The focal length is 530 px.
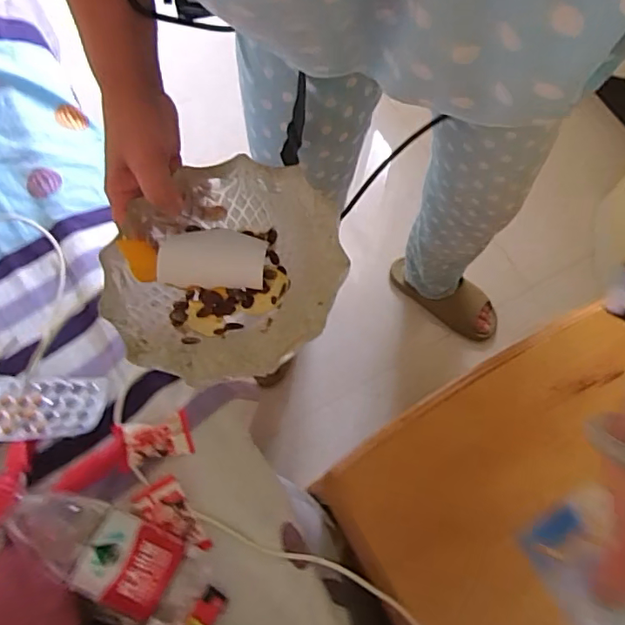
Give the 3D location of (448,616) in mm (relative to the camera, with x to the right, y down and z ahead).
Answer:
(117, 261, 455)

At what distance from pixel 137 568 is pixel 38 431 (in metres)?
0.16

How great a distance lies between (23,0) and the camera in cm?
73.3

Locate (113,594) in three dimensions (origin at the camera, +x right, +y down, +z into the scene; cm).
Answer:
(-13.9, 19.7, 37.1)

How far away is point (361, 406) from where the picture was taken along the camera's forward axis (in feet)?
3.36

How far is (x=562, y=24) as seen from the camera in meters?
0.19

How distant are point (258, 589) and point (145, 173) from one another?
0.33 meters

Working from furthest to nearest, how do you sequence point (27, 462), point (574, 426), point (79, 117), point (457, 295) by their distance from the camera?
point (457, 295) > point (79, 117) > point (574, 426) > point (27, 462)

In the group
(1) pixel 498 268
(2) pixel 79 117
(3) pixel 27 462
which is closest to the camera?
(3) pixel 27 462

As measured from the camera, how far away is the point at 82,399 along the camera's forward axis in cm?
47.9

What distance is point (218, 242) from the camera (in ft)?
1.27

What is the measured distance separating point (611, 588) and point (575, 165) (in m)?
1.15

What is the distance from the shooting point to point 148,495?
0.43 metres

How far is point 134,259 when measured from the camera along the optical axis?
38.5 centimetres

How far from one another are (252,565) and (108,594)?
112mm

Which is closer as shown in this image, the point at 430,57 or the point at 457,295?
the point at 430,57

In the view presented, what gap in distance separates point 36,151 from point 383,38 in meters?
0.45

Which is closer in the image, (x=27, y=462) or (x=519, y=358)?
(x=27, y=462)

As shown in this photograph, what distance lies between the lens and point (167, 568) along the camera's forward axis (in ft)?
1.25

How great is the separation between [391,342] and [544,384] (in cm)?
53.6

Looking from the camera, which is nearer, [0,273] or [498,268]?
[0,273]

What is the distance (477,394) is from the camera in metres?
0.55

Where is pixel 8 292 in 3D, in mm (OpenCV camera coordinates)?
(-302, -20, 527)
